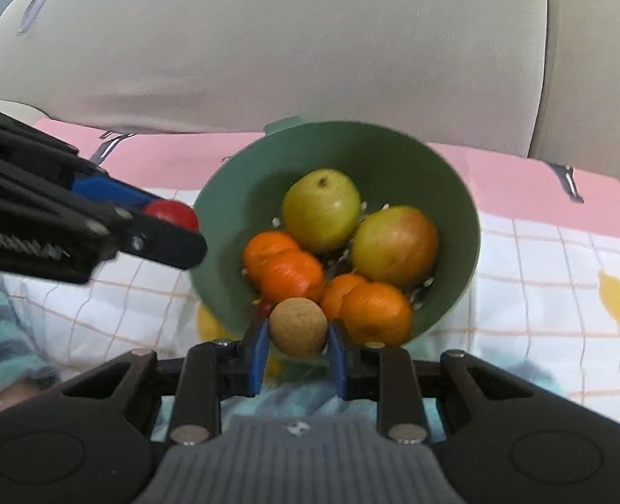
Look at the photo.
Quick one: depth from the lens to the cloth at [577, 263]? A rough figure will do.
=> 24 cm
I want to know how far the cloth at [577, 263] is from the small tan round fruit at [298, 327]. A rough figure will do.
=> 25 cm
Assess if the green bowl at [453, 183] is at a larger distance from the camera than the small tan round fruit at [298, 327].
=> yes
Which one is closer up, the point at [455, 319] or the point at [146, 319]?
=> the point at [455, 319]
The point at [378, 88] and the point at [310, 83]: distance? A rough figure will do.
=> 7 cm
